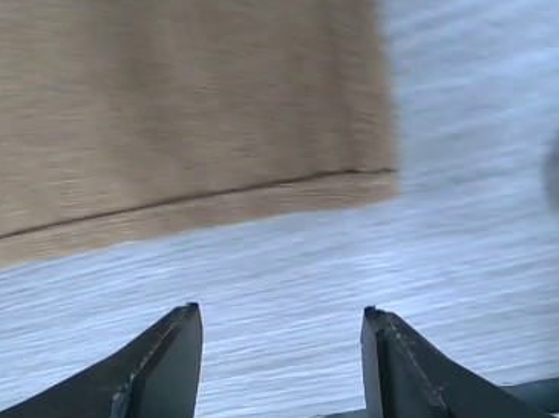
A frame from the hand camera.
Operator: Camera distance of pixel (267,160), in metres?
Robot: About 0.163m.
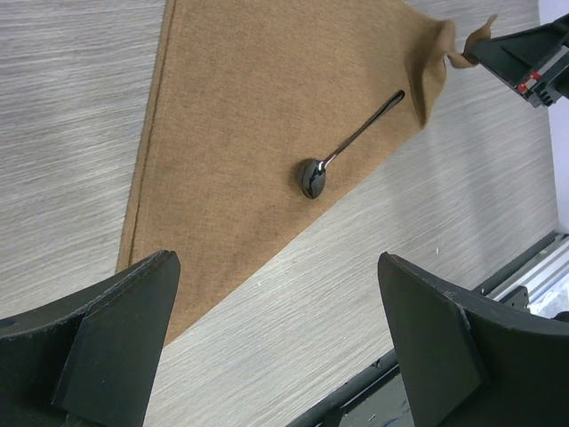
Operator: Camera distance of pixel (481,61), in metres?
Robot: About 0.389m.
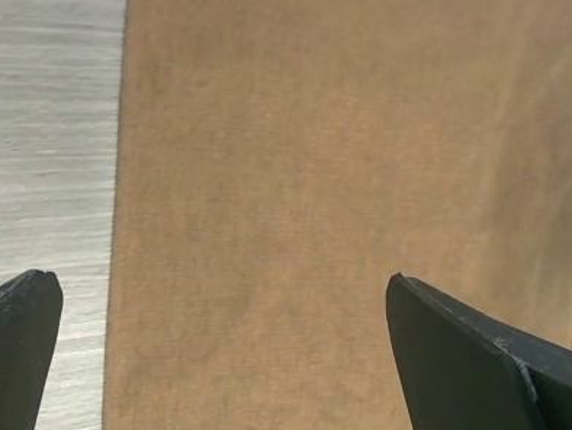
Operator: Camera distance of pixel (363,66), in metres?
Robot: About 0.437m.
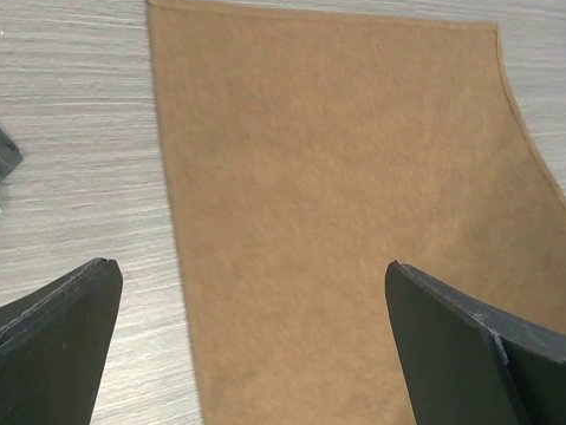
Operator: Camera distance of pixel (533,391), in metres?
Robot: About 0.072m.
